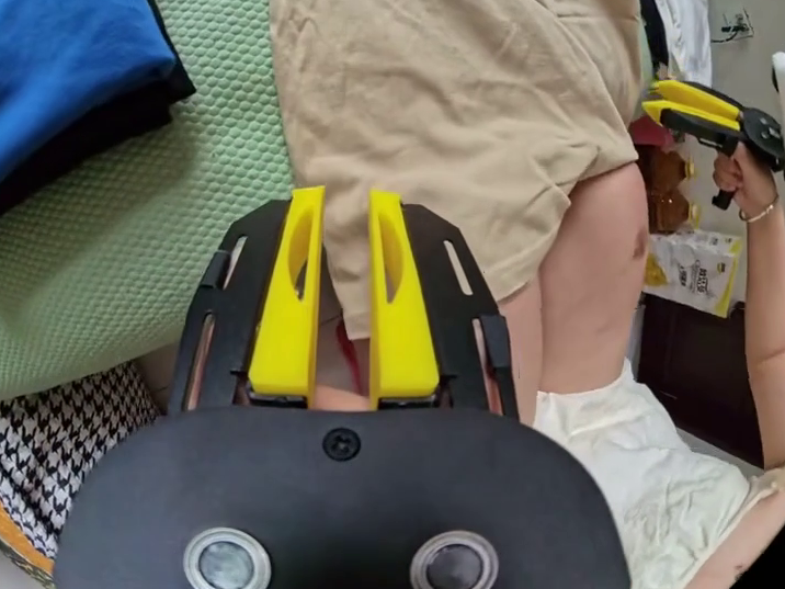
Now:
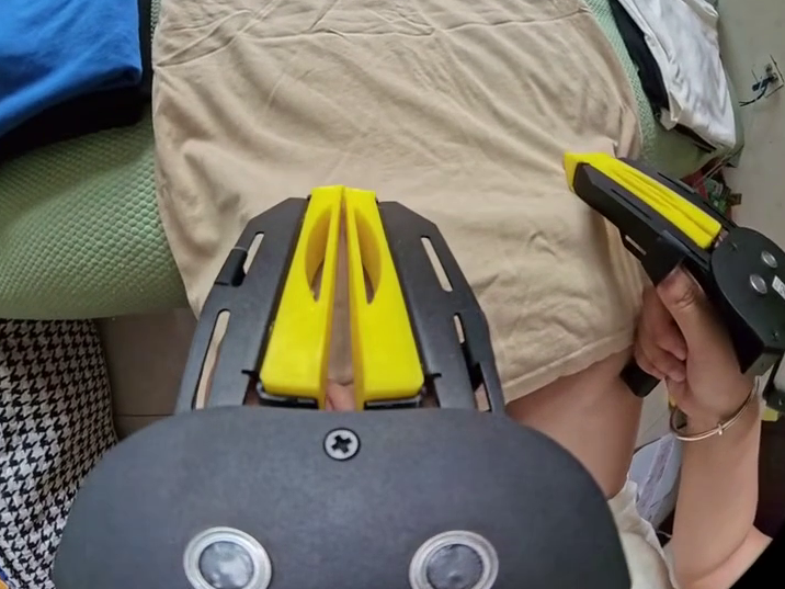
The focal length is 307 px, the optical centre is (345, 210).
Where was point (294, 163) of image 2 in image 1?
[398, 157]
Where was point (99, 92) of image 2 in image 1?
[108, 104]
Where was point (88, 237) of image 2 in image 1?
[147, 288]
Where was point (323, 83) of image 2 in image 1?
[410, 54]
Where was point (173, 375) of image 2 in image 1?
hidden
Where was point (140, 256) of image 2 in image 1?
hidden
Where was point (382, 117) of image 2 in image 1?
[472, 96]
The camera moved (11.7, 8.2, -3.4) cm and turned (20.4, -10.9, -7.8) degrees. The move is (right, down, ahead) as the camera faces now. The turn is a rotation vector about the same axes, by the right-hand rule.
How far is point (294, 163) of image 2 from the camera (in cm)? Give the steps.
Match in image 1: (398, 157)
Lens distortion: small
Corrected for the turn = (398, 157) rotated by (-20.4, 10.9, 7.8) degrees = (462, 280)
Shift in x = 462 − 294 = 168 px
Pixels from centre = 462 − 345 = 117 px
Depth = (focal length × move right − pixels from centre × move ahead) / shift = (307 × 11.7 − 117 × (-3.4)) / 168 = (3591.9 − (-397.8)) / 168 = 3989.7 / 168 = 23.7 cm
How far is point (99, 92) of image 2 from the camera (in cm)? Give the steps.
Match in image 1: (108, 104)
Lens distortion: too large to triangulate
Estimated depth ≈ 20.2 cm
